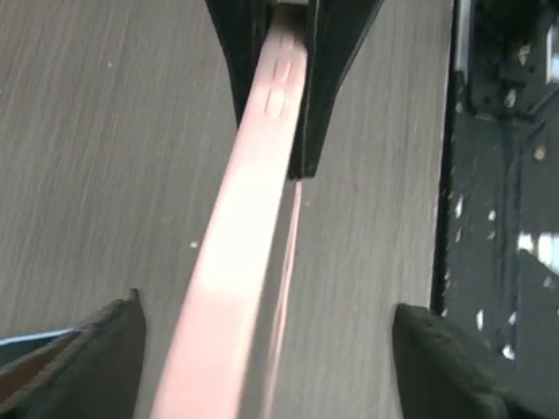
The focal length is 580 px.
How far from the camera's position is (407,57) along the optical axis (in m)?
0.530

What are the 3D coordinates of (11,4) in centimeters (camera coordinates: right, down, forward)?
(-23.1, -17.6, 51.0)

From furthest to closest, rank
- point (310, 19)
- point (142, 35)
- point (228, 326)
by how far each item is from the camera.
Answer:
point (142, 35), point (310, 19), point (228, 326)

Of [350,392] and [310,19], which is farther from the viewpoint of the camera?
[350,392]

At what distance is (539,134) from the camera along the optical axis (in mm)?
514

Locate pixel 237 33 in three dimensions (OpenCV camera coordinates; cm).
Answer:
(-1.1, -4.5, 15.1)

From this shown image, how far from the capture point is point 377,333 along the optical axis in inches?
17.64

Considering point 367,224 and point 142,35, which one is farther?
point 142,35

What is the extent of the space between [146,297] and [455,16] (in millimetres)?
381

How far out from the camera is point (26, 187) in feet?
1.505

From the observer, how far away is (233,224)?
0.104 m

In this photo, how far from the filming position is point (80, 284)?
438 mm

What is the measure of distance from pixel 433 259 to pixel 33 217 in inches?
12.65

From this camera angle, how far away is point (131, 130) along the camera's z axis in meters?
0.483

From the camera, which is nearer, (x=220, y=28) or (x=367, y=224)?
(x=220, y=28)

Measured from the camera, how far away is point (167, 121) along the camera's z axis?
488 mm

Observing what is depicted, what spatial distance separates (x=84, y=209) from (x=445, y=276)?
0.293 metres

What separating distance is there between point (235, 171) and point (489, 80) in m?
0.459

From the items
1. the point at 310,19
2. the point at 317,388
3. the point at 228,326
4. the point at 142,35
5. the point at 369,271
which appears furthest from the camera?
the point at 142,35

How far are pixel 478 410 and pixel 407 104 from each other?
454 mm

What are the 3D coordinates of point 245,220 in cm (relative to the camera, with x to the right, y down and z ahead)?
(-0.6, 0.2, 10.5)

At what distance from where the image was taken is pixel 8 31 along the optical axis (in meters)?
0.501

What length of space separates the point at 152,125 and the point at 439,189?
0.815 ft
